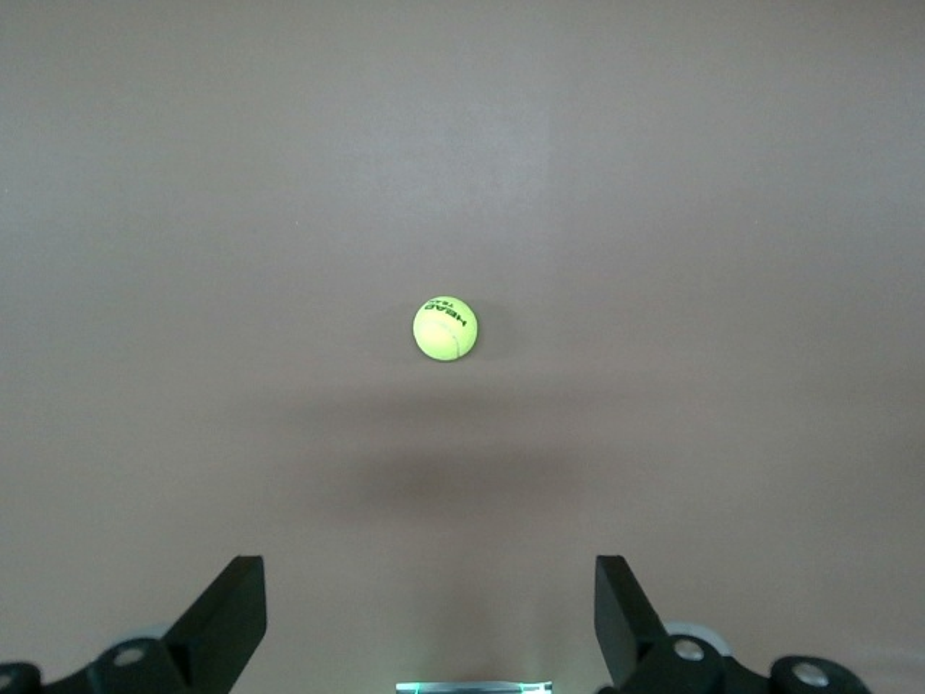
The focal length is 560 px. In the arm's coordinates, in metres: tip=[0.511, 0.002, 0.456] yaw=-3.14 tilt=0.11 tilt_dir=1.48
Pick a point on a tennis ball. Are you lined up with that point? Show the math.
Tennis ball: pixel (444, 326)
Where the gripper would land: (460, 334)
Gap right in the image ≈ -0.016 m
Gap up in the image ≈ 0.008 m
Image right, in the arm's axes = (cos(yaw), sin(yaw)) = (cos(-3.14), sin(-3.14)) = (-1.000, -0.002)
Image up, in the arm's axes = (-sin(yaw), cos(yaw)) = (0.002, -1.000)
Move = gap right * image right + gap up * image up = -0.016 * (-1.000, -0.002) + 0.008 * (0.002, -1.000) = (0.016, -0.008) m
New position = tip + move = (0.511, 0.002) + (0.016, -0.008) = (0.527, -0.006) m
Distance to move = sqrt(0.016^2 + (-0.008)^2) = 0.018 m
Lined up (within 0.02 m)? 0.018 < 0.02, so yes
